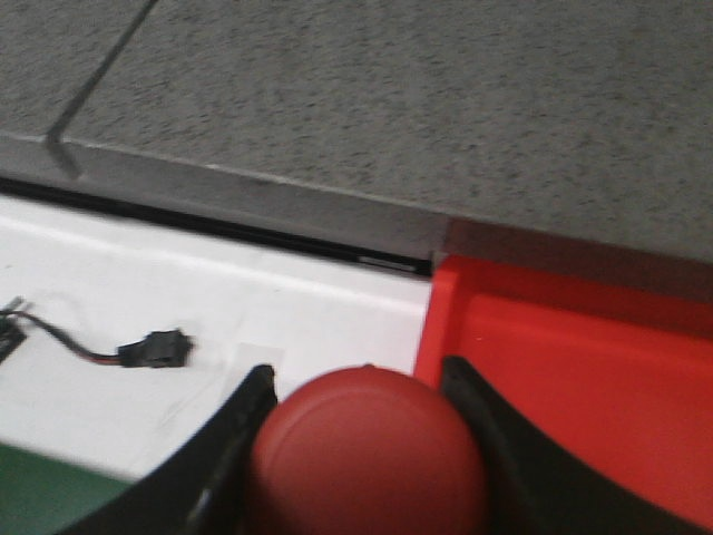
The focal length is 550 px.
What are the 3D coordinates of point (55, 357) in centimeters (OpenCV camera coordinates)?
(-18.4, 6.3, 34.3)

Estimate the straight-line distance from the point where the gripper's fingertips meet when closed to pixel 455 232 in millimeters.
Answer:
187

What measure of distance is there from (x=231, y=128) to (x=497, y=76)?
15.9 centimetres

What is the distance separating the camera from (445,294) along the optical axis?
33.0cm

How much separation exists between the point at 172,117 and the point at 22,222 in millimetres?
168

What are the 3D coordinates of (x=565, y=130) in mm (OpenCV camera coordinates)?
(115, -67, 299)

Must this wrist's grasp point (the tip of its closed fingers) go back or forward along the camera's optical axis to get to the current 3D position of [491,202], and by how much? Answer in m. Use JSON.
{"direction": "forward", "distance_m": 0.163}

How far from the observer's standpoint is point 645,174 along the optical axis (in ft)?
0.923

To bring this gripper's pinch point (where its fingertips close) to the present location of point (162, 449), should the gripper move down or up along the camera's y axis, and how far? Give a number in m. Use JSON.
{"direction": "down", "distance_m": 0.077}

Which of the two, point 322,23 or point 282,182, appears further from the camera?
point 322,23

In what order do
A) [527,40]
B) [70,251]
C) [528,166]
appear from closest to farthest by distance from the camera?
[528,166] < [527,40] < [70,251]

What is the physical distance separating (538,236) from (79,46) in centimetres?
31.1

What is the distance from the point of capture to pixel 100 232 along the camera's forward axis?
15.64 inches

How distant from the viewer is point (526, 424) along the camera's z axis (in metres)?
0.086

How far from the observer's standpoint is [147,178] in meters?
0.333

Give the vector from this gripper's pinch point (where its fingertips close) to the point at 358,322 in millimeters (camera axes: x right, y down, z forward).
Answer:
(0, 12, 236)

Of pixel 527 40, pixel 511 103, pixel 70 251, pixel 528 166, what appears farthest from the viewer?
pixel 70 251

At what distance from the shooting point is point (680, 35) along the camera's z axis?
33.3 cm

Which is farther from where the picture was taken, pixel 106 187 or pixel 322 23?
pixel 106 187

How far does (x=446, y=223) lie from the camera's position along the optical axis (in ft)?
0.940

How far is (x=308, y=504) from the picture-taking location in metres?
0.079

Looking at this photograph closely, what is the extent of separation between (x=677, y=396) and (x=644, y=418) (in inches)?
0.96

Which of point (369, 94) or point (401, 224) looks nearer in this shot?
point (401, 224)

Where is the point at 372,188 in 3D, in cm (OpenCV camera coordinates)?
(1.0, -3.5, 28.9)

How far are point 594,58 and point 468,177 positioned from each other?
117 mm

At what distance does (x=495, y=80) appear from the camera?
0.323 metres

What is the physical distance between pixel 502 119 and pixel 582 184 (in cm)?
5.7
